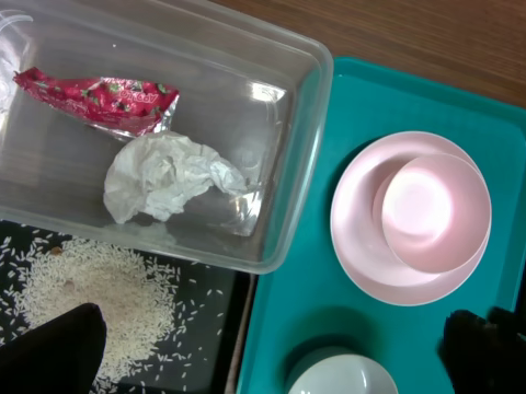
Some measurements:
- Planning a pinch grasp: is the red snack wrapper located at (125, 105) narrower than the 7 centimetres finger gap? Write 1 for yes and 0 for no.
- 1
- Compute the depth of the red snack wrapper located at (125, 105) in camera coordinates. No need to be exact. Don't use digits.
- thirty-three centimetres
